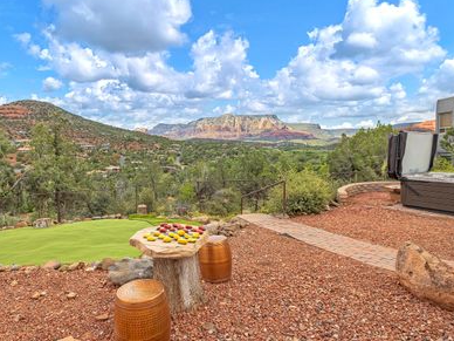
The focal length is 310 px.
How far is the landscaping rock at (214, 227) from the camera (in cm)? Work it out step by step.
Edge pixels: (205, 227), (221, 227)
Actual size ≈ 35.1 cm
Size in the image = 221 − 205 = 16 px
Depth = focal length × actual size ÷ size in the image = 310 × 35.1 ÷ 16 = 680.1 cm
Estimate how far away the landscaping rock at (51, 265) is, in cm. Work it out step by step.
Edge pixels: (43, 264), (60, 265)
Actual size ≈ 26.4 cm
Size in the image = √((60 − 43)² + (265 − 264)²) = 17 px
Depth = focal length × actual size ÷ size in the image = 310 × 26.4 ÷ 17 = 481.4 cm
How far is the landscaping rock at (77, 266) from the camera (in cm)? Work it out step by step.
Edge pixels: (67, 268), (84, 264)
Actual size ≈ 26.0 cm
Size in the image = √((84 − 67)² + (268 − 264)²) = 17 px
Depth = focal length × actual size ÷ size in the image = 310 × 26.0 ÷ 17 = 474.1 cm
